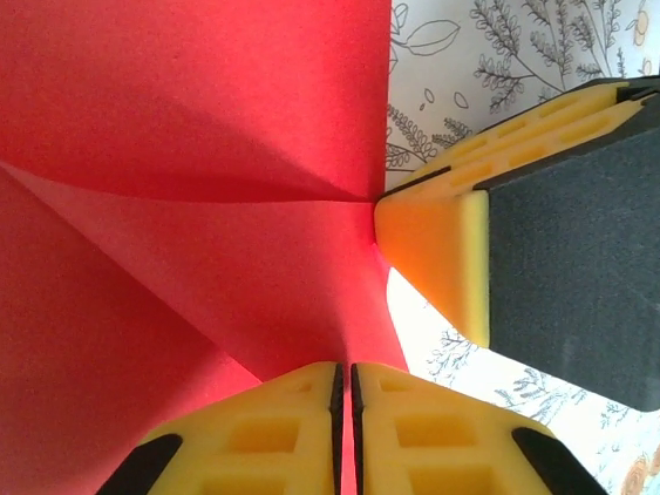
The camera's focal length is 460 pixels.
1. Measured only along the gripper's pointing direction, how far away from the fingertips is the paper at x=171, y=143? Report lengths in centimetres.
1.7 centimetres ahead.
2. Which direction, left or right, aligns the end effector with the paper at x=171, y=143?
Left.
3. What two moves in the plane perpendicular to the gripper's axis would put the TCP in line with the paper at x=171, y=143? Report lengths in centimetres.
You'd move 3.5 centimetres to the left and 4.5 centimetres up.
